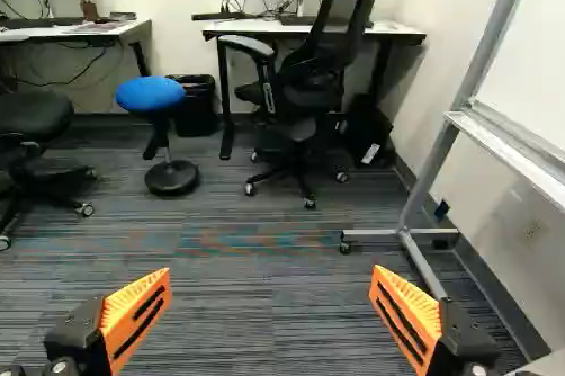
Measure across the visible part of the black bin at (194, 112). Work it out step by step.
Actual size ≈ 45.3 cm
Edge pixels: (191, 75), (196, 136)
Size in the image = √((196 − 191)² + (136 − 75)²) = 61 px
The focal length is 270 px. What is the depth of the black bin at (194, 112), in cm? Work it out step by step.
Distance from the camera = focal length × actual size ÷ size in the image = 270 × 45.3 ÷ 61 = 200.5 cm
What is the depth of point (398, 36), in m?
1.503
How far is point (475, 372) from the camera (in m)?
0.102
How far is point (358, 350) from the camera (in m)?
0.955
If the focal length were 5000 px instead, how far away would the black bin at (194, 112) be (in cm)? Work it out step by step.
Distance from the camera = focal length × actual size ÷ size in the image = 5000 × 45.3 ÷ 61 = 3713.1 cm
